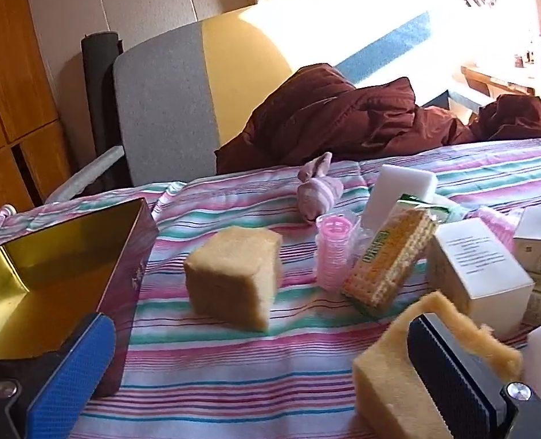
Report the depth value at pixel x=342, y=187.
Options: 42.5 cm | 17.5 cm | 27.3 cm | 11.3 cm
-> 42.5 cm
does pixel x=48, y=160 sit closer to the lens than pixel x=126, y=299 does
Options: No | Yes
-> No
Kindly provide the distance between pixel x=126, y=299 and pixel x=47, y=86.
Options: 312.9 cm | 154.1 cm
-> 154.1 cm
